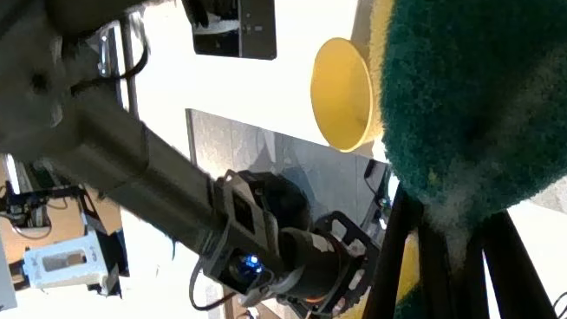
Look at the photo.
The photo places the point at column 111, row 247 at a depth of 2.37 meters.
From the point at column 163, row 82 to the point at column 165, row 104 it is 0.05 meters.
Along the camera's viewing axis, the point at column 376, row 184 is 2.03 meters out.
